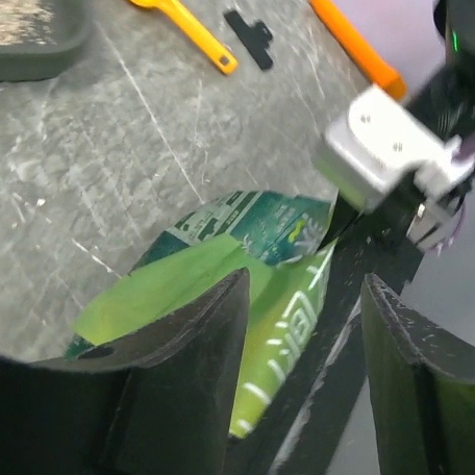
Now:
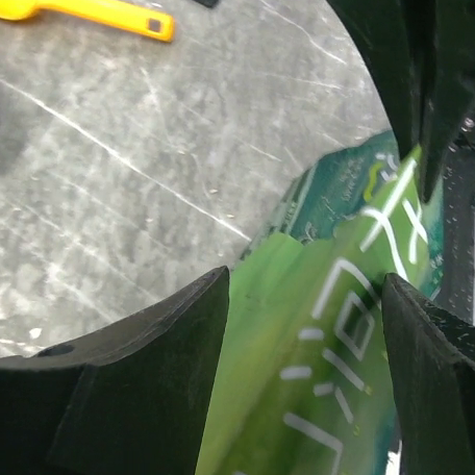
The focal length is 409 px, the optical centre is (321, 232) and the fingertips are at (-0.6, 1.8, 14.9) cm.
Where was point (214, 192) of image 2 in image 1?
[207, 181]
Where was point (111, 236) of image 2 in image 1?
[125, 171]
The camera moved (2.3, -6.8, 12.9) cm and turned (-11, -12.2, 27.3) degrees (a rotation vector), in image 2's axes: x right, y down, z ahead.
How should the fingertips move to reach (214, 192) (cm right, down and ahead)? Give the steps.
In image 1: (207, 181)
Lens distortion: small
With the camera's turn undone = (207, 181) rotated by (11, 12.2, -27.3) degrees = (263, 143)
Shift in x = 263 - 214 = 49 px
Pixels from centre = 263 - 321 = -58 px
Depth = (focal length * move right - pixels from centre * move ahead) / shift = (409 * 2.3 - (-58) * 12.9) / 49 = (940.7 - (-748.2)) / 49 = 1688.9 / 49 = 34.5 cm
Right of the camera = (x - centre x) * depth / focal length = (214 - 321) * 34.5 / 409 = -9.0 cm
Down from the camera = (y - centre y) * depth / focal length = (192 - 232) * 34.5 / 409 = -3.4 cm
Offset = (right, down, depth) - fingertips = (-9.0, -3.4, 34.5) - (-0.6, 1.8, 14.9) = (-8.4, -5.2, 19.6) cm
Would closing now pinch that exact spot? no
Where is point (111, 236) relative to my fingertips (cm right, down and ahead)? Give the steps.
In image 1: (125, 171)
Lens distortion: small
With the camera's turn undone = (125, 171) rotated by (11, 12.2, -27.3) degrees = (194, 172)
Shift in x = 194 - 111 = 83 px
Pixels from centre = 194 - 321 = -127 px
Depth = (focal length * move right - pixels from centre * move ahead) / shift = (409 * 2.3 - (-127) * 12.9) / 83 = (940.7 - (-1638.3)) / 83 = 2579 / 83 = 31.1 cm
Right of the camera = (x - centre x) * depth / focal length = (111 - 321) * 31.1 / 409 = -16.0 cm
Down from the camera = (y - centre y) * depth / focal length = (236 - 232) * 31.1 / 409 = 0.3 cm
Offset = (right, down, depth) - fingertips = (-16.0, 0.3, 31.1) - (-0.6, 1.8, 14.9) = (-15.4, -1.5, 16.2) cm
Would closing now pinch that exact spot? no
